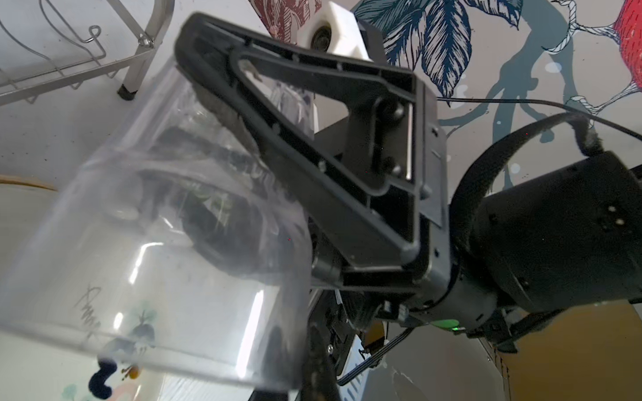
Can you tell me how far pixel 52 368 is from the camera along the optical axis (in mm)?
184

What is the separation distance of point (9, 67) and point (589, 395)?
3.546 ft

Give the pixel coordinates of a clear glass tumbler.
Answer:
(164, 232)

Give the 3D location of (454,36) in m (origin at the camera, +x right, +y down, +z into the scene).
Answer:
(0.230, -0.268, 0.519)

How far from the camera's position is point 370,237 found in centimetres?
8.5

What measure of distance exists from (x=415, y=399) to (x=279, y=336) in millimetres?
515

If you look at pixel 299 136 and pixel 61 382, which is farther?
pixel 61 382

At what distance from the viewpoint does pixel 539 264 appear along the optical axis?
14.4 cm

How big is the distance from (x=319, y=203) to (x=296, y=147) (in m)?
0.016

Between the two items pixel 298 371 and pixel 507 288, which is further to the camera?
pixel 507 288

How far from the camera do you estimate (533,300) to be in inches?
5.97

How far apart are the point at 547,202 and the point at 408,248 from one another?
0.098m

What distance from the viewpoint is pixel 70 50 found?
27.0cm

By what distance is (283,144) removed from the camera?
7.6 cm

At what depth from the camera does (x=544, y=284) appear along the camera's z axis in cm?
14.6

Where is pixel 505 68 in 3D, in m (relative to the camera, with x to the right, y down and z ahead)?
(0.308, -0.211, 0.516)

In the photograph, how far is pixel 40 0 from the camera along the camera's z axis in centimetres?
25.9

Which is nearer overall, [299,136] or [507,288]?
[299,136]
